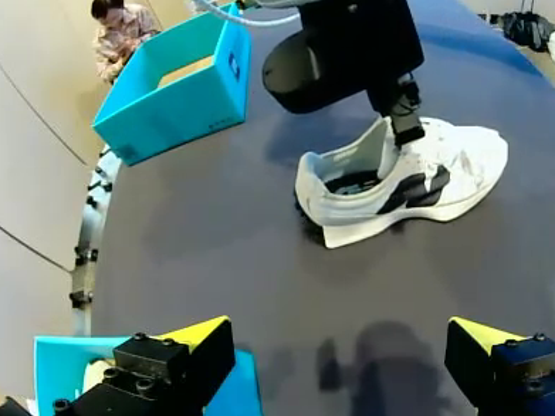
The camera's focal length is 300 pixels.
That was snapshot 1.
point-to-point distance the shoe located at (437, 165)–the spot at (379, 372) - 0.24 m
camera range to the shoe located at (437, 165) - 0.29 m
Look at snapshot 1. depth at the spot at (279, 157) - 0.48 m
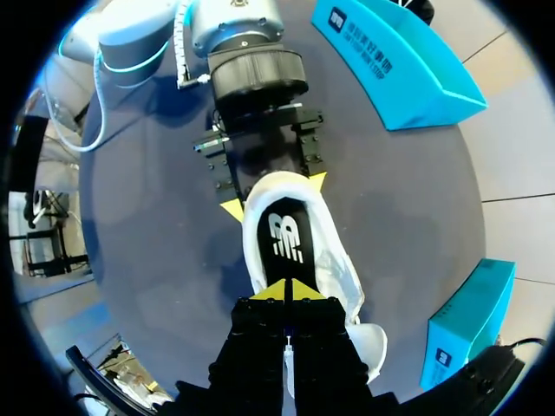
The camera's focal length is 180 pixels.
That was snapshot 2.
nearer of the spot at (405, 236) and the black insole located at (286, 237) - the black insole located at (286, 237)
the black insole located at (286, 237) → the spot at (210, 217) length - 0.11 m
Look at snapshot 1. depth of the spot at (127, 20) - 1.46 m
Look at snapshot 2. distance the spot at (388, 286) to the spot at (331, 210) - 0.16 m
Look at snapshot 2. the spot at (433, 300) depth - 0.27 m
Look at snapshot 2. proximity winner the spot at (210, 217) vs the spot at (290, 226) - the spot at (290, 226)
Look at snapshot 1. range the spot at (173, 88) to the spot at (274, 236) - 0.31 m
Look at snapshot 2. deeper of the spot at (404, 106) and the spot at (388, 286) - the spot at (388, 286)
